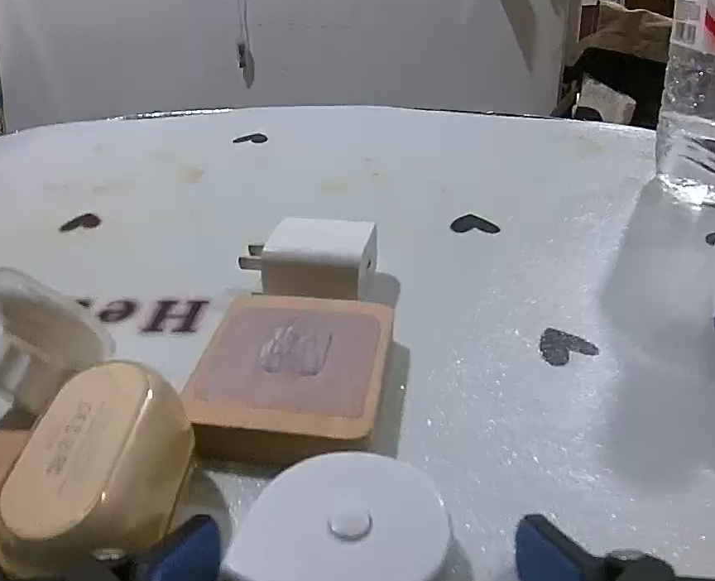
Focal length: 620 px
Query: Check: the spot at (6, 118) nearer than 510 mm to camera?
A. Yes
B. No
Result: B. No
Query: Check whether the distance from the camera to the spot at (346, 34) is below 2000 mm.
A. No
B. Yes
Result: B. Yes
Query: How far off is the spot at (12, 417) from whoever took this picture?
A. 358 mm
B. 197 mm
Result: B. 197 mm
Query: How far does the spot at (217, 405) lie from the point of view of this shot?
A. 117 mm
B. 182 mm
Result: B. 182 mm
Query: Tell me how far into the scene the spot at (468, 67) sits, measured from the camera.
A. 1036 mm
B. 623 mm
Result: A. 1036 mm
Query: Report the depth value at the spot at (139, 267).
A. 150 mm
B. 291 mm
C. 566 mm
Result: B. 291 mm
